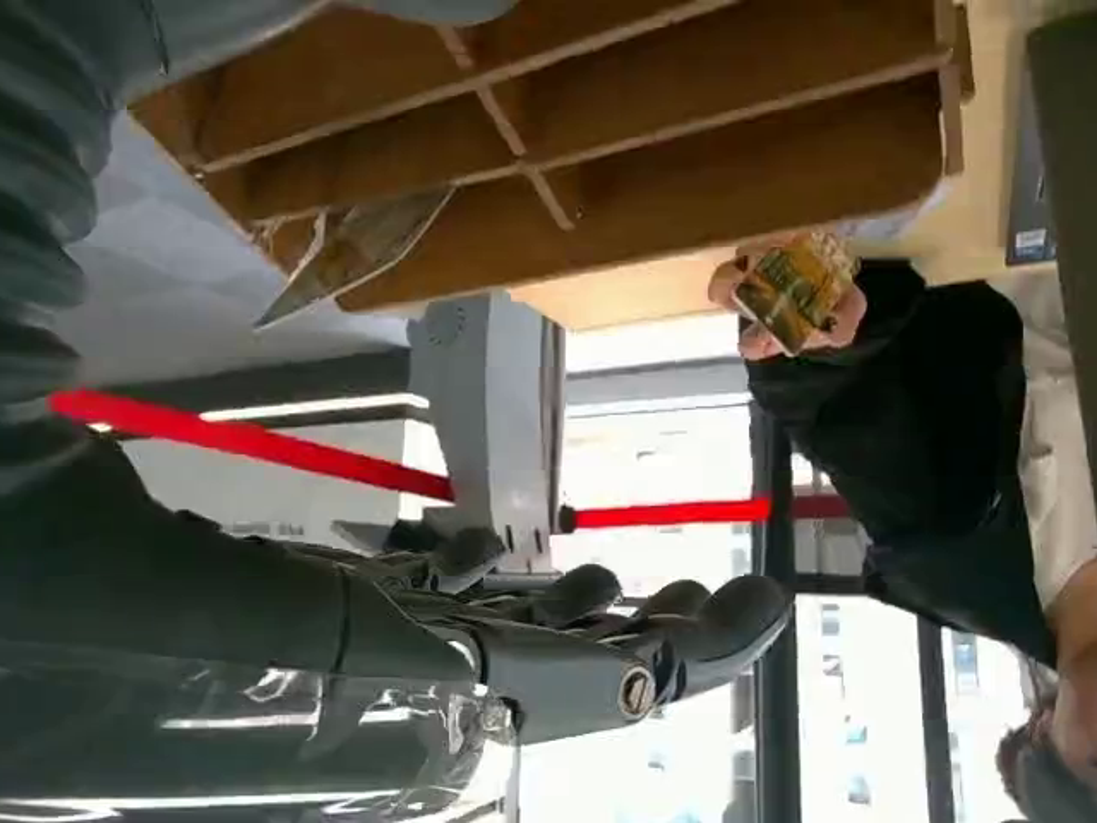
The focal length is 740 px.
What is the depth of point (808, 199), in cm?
19.0
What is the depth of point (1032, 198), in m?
0.438
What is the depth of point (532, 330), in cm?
156.7
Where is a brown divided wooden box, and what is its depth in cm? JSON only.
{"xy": [647, 129], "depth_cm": 18.2}
